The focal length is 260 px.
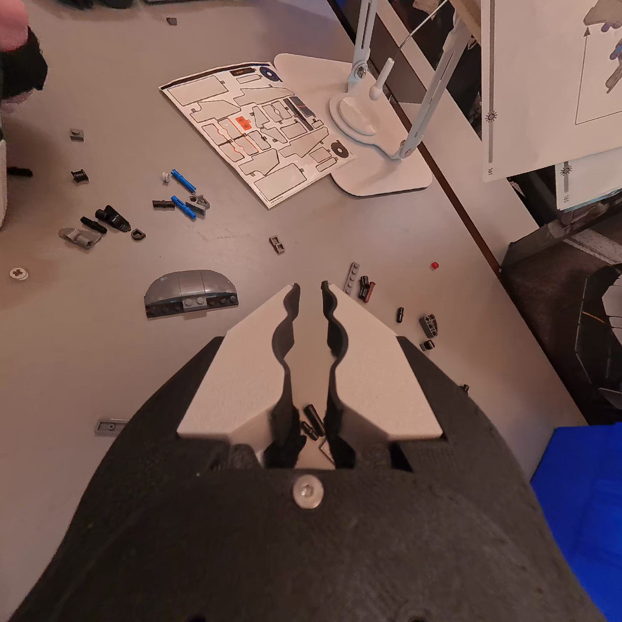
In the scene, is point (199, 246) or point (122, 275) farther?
point (199, 246)

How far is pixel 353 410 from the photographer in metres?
0.069

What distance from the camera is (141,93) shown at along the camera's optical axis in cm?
24.8

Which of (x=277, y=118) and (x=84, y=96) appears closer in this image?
(x=84, y=96)

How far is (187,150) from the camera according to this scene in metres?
0.245

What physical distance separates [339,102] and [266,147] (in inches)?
5.63

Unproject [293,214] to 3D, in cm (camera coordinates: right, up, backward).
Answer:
(-1.8, 9.7, -26.4)

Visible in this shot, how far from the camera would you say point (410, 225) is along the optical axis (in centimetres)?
32.2

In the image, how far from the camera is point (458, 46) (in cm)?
21.9

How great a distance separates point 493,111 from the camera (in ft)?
0.568

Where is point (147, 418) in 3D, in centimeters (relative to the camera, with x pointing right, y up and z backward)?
(-4.2, -2.7, -6.6)

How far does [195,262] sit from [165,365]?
0.084 metres

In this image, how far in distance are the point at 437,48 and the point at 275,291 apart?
2.300 meters

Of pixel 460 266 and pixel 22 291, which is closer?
pixel 22 291

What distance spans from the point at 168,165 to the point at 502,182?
50.4 centimetres

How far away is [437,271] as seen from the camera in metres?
0.311

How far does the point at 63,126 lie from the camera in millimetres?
211
